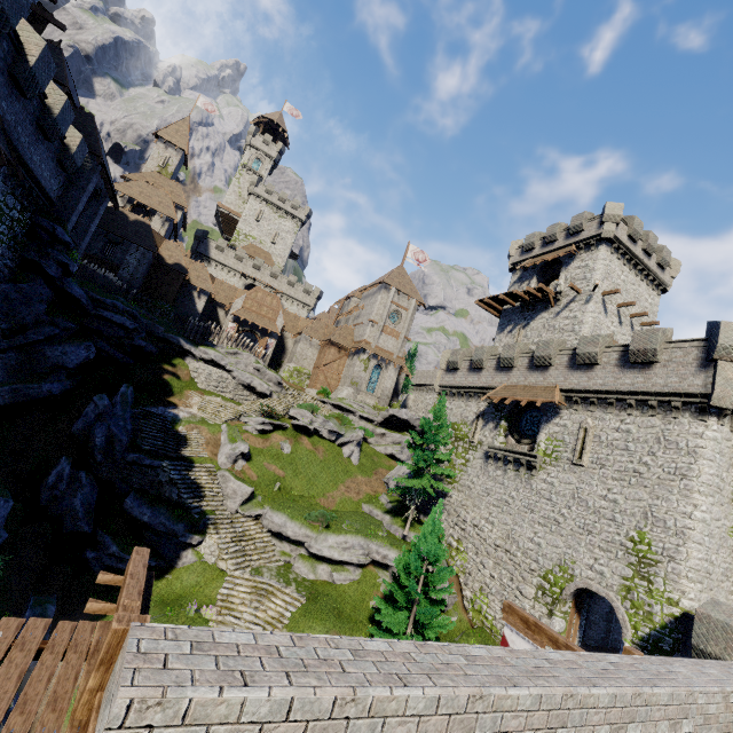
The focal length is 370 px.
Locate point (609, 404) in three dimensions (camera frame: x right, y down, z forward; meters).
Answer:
(13.61, 2.15, 20.50)

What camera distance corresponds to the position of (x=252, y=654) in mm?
3838

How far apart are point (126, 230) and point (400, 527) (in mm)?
35643

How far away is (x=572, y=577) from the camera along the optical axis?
62.4 ft

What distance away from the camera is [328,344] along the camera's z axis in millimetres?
46688

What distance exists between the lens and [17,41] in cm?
1333

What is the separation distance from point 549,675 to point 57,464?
25282 mm

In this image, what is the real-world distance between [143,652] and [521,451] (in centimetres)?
2377

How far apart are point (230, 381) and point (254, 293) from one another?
14228mm

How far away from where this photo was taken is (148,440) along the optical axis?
23.7 metres

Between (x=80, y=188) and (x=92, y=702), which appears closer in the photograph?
(x=92, y=702)

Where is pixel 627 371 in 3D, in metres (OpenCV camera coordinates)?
(14.31, 0.28, 20.12)

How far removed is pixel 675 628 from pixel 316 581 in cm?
1693

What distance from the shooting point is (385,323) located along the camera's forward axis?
46688 millimetres

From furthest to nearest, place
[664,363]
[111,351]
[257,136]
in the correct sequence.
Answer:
[257,136], [111,351], [664,363]

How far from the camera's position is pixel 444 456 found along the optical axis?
2661 cm

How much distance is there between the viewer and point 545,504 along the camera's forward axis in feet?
71.1

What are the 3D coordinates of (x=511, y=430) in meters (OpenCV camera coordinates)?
(10.49, 4.60, 26.53)

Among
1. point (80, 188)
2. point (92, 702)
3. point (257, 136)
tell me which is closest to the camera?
point (92, 702)

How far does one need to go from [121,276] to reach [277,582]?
30.1 m

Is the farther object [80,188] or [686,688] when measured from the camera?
[80,188]

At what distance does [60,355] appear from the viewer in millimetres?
22844
